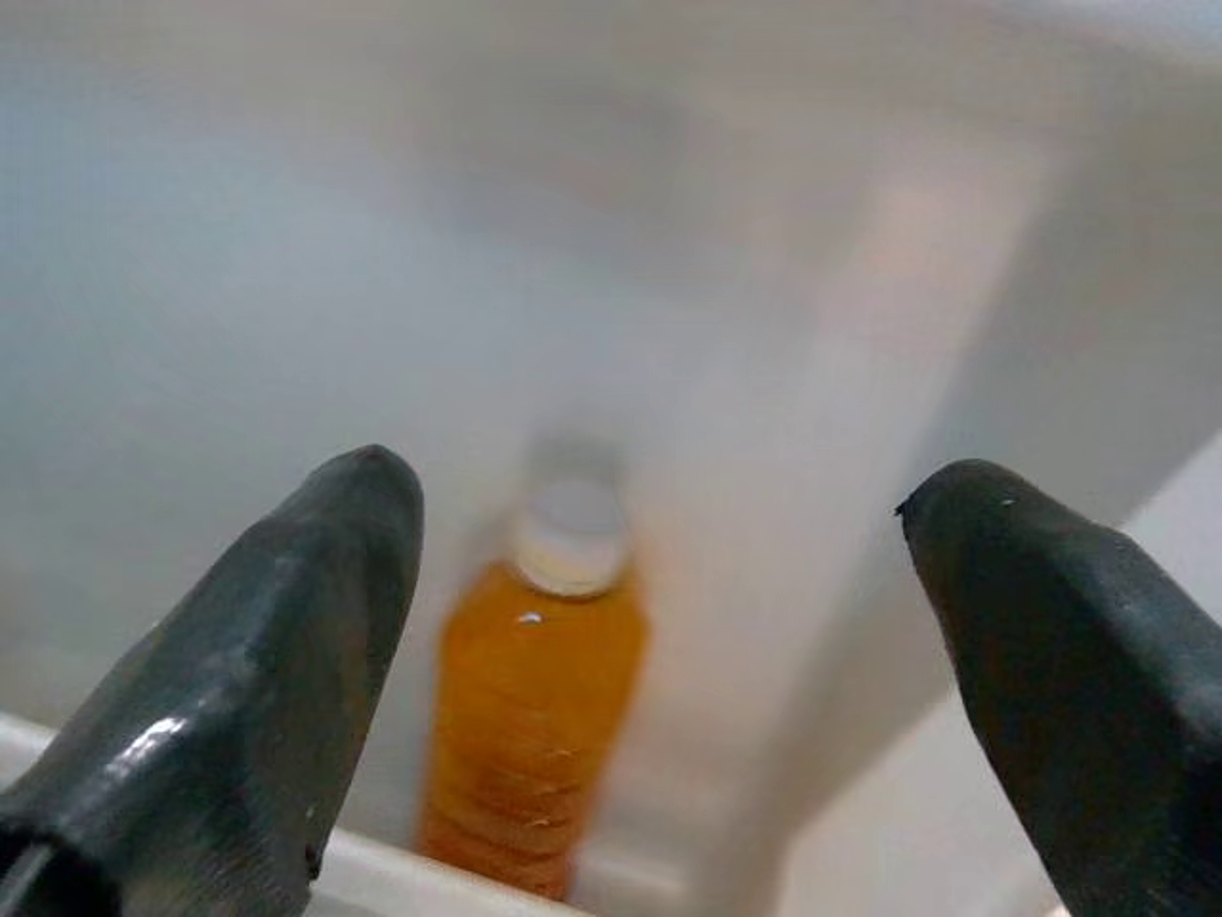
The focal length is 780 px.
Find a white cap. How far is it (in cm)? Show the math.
Pixel: (569, 533)
Edges: (512, 537), (627, 537)
Size in the image = 627 - 512 = 115 px
Actual size: about 2.9 cm
Distance from the camera = focal length * actual size / size in the image = 780 * 2.9 / 115 = 19.7 cm
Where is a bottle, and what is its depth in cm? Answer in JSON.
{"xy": [545, 639], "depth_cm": 19.0}
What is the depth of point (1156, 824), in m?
0.060
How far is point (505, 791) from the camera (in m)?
0.210
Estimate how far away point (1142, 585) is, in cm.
6.6
